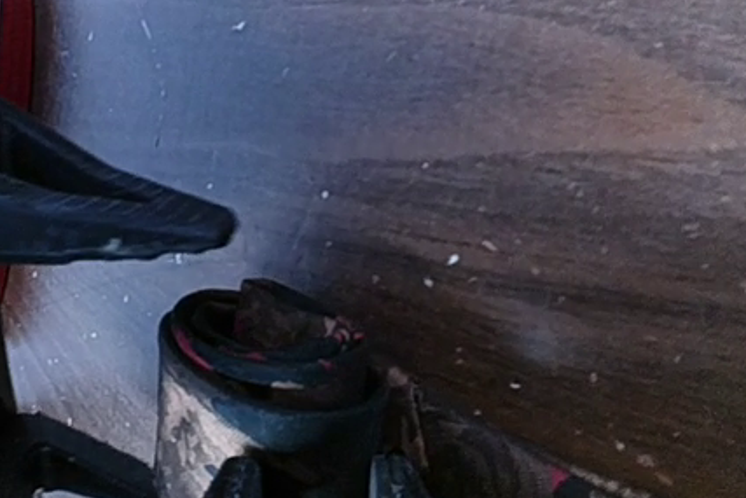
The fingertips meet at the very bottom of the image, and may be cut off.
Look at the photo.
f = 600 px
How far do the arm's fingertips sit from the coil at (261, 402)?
About 2.1 cm straight-line.

